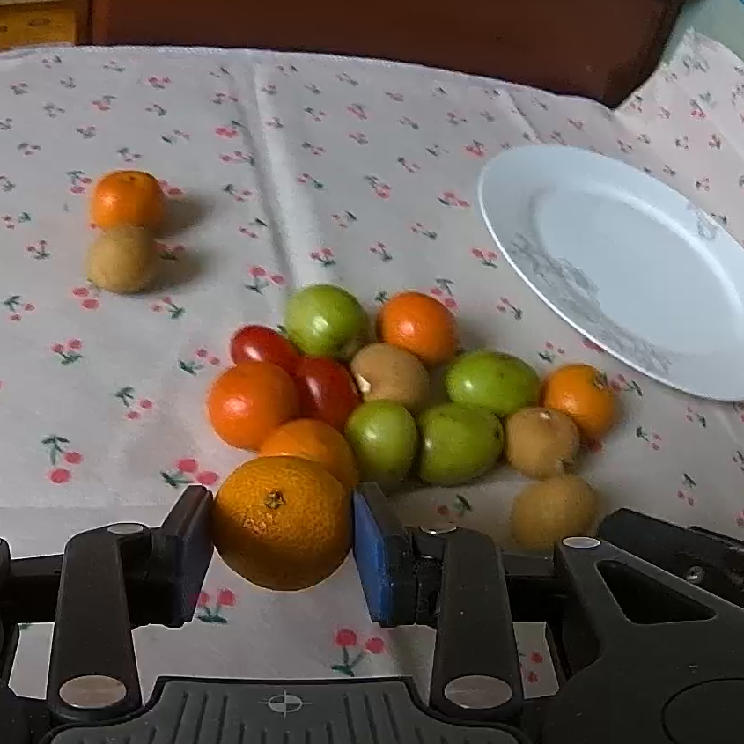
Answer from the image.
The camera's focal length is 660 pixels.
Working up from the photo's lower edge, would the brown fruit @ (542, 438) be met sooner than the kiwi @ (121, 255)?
yes

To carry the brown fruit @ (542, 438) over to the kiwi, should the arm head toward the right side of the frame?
no

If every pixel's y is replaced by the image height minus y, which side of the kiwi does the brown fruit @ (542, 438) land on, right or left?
right

